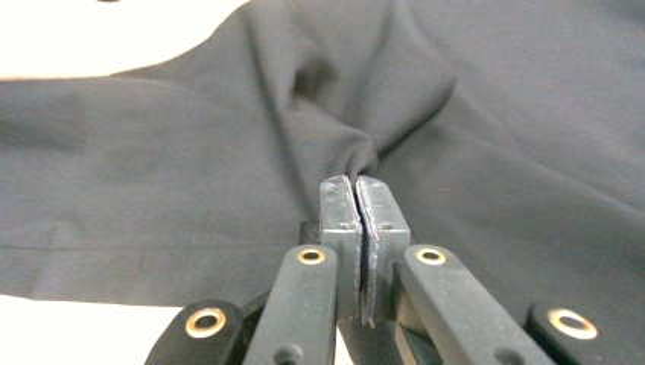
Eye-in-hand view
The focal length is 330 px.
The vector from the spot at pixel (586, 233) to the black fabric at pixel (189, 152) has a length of 7.7 in.
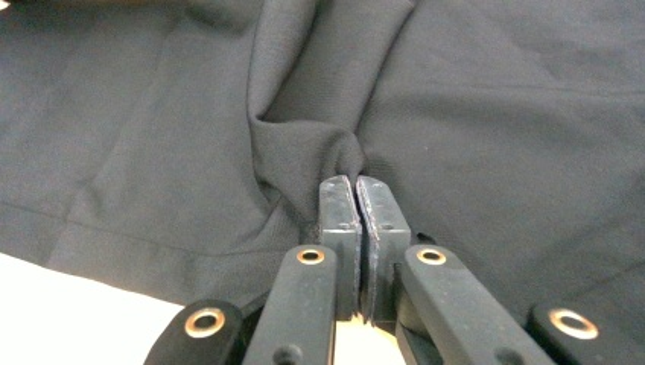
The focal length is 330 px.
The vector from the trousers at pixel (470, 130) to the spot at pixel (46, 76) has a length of 9.1 in.
